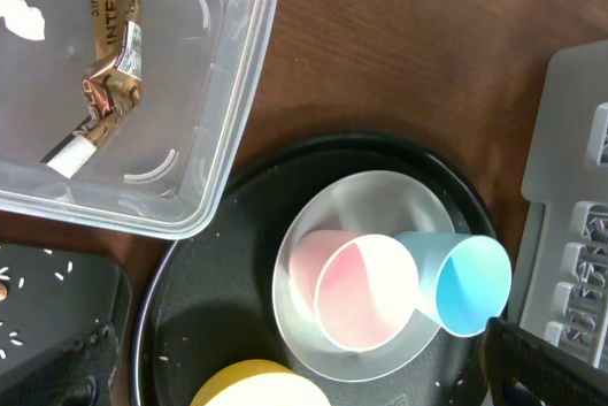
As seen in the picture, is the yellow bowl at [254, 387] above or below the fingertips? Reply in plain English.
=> In the picture, the yellow bowl at [254, 387] is below the fingertips.
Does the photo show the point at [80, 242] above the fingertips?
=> Yes.
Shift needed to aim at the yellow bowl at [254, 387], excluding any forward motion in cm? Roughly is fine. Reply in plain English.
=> Getting the TCP in line with the yellow bowl takes 3 centimeters to the left and 16 centimeters down.
